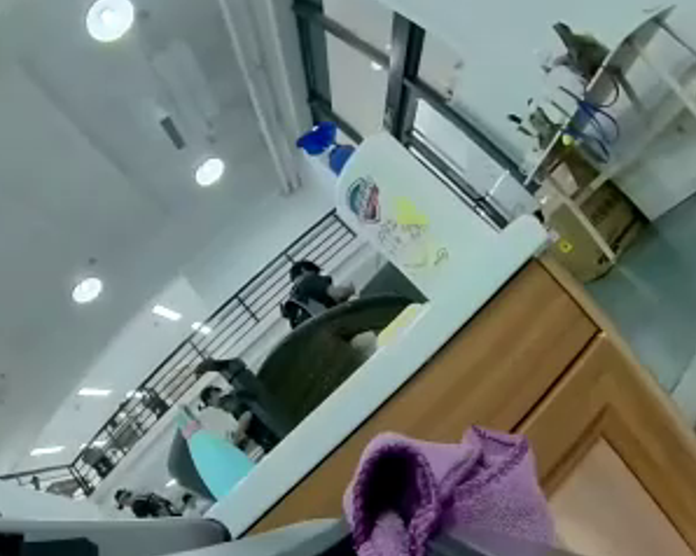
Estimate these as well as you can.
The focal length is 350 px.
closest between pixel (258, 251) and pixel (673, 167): Pixel (673, 167)
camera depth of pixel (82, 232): 15.6 ft
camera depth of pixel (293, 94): 17.3 ft
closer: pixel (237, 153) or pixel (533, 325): Pixel (533, 325)
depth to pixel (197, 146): 17.6 ft
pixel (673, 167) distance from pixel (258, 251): 19.8 ft
